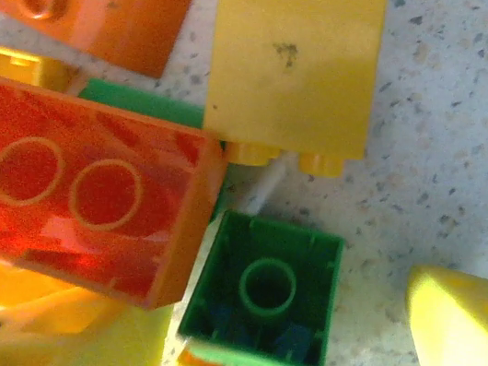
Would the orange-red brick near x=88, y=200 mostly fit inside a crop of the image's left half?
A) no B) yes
B)
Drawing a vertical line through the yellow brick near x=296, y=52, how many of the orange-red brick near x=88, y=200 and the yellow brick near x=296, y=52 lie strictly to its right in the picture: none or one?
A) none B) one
A)
